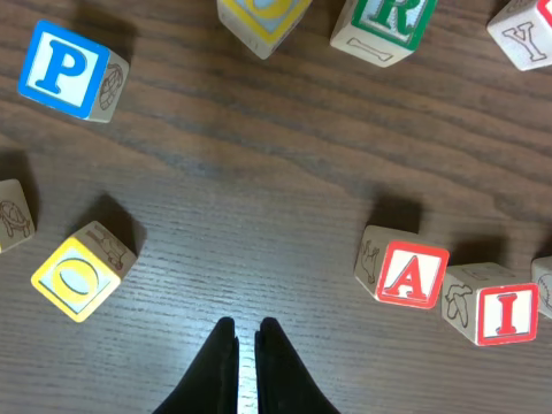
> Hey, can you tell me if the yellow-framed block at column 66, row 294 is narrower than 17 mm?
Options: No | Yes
No
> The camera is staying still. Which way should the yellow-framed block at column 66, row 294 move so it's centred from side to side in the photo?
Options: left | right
right
